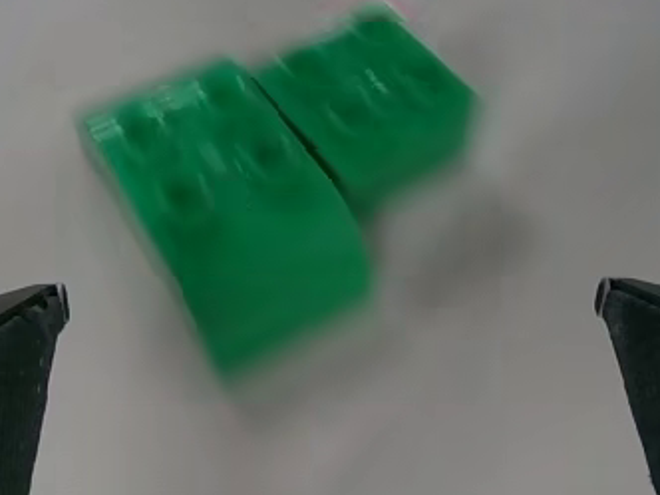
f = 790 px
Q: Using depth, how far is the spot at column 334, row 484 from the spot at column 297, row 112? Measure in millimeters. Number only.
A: 69
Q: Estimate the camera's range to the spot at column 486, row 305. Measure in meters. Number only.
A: 0.148
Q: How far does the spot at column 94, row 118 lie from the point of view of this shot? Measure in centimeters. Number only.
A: 14.7
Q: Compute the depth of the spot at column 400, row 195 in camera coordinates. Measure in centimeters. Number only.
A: 15.9
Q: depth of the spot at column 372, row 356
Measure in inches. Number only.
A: 5.6
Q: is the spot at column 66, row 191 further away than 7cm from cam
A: yes
